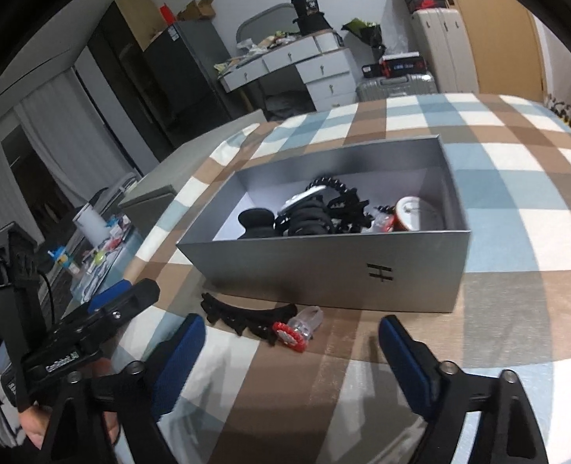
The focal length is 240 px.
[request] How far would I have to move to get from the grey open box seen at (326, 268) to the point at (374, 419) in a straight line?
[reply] Roughly 8.5 cm in a straight line.
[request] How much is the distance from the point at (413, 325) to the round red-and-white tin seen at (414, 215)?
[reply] Roughly 7.7 cm.
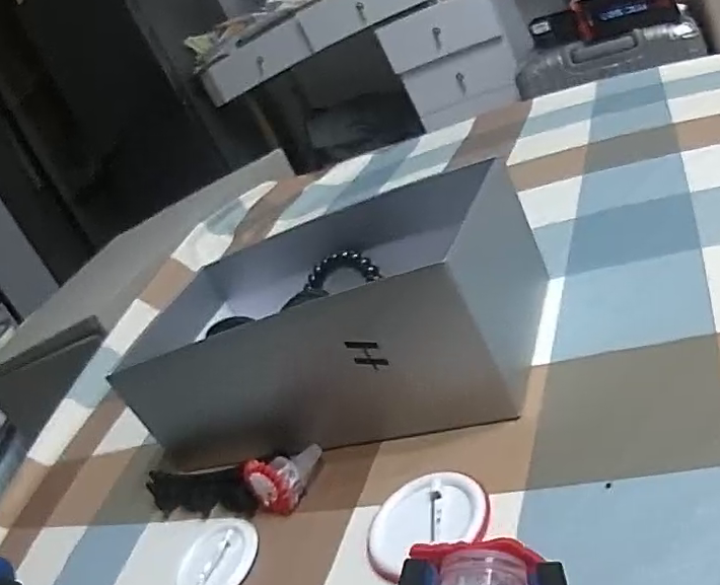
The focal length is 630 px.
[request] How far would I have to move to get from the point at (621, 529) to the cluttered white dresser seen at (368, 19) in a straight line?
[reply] Roughly 177.9 cm in a straight line.
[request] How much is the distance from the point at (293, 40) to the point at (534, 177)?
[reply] Roughly 161.4 cm.
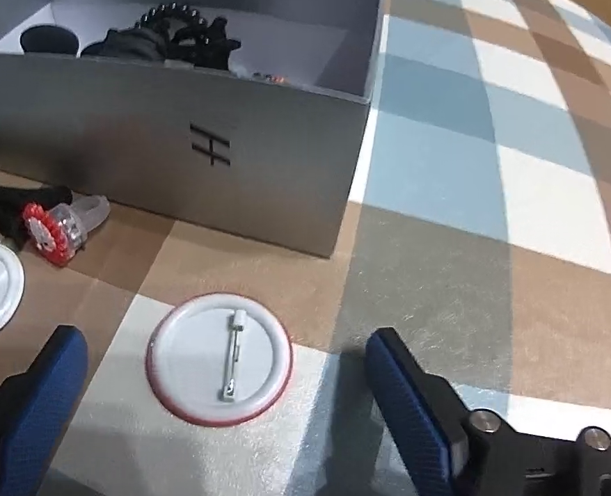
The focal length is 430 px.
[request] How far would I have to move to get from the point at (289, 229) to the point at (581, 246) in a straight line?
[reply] Roughly 13.5 cm in a straight line.
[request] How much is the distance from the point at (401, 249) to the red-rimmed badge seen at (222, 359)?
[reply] Roughly 7.5 cm.
